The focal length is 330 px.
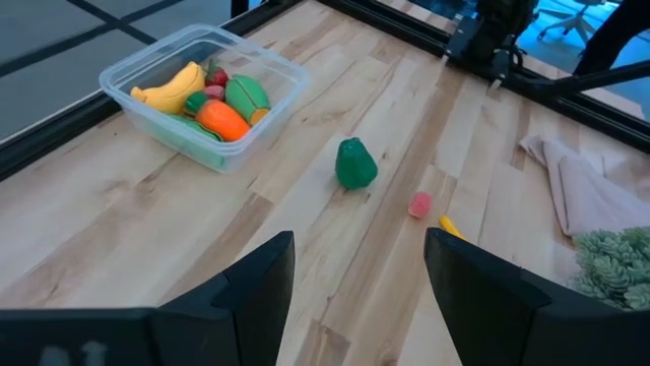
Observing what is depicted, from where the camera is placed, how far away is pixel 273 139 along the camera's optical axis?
1.374 feet

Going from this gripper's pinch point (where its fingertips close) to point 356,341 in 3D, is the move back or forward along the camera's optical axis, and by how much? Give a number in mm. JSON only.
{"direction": "forward", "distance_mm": 183}

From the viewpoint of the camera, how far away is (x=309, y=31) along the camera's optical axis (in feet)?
1.978

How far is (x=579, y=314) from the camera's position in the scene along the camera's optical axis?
0.052m

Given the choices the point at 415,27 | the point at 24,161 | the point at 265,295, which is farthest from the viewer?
the point at 415,27

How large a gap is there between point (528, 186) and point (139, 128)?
518 mm

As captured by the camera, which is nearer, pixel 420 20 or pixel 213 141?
pixel 213 141

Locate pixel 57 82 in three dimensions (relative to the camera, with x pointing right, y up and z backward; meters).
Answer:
(-1.254, 0.481, -1.509)

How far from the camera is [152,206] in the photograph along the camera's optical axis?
0.328 metres

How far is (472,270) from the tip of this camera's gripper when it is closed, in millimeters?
41

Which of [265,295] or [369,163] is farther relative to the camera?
[369,163]

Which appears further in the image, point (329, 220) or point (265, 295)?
point (329, 220)

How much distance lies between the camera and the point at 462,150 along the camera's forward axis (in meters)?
0.487

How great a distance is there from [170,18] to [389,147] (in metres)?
2.130

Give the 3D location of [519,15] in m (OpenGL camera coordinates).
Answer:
(0.312, 0.278, -0.530)

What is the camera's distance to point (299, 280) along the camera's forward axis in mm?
315

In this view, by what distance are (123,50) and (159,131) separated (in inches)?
70.76

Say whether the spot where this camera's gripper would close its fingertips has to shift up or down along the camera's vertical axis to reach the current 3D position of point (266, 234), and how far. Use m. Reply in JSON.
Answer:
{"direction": "down", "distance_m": 0.030}

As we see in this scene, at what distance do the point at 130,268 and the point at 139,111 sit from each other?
0.484 feet

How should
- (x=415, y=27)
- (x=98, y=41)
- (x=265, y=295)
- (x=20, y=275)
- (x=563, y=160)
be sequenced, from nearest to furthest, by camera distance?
(x=265, y=295) → (x=20, y=275) → (x=563, y=160) → (x=415, y=27) → (x=98, y=41)

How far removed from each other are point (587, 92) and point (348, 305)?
2.337 feet

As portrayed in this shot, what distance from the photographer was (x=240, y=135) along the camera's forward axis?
376 millimetres

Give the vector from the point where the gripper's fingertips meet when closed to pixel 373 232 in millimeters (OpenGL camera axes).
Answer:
(40, -32, -257)

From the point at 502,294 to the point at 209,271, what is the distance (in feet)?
0.928

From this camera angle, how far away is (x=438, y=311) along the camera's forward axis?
326 mm

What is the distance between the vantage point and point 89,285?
274 millimetres

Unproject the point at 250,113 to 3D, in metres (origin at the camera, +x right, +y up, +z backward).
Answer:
(-0.091, 0.086, -0.387)
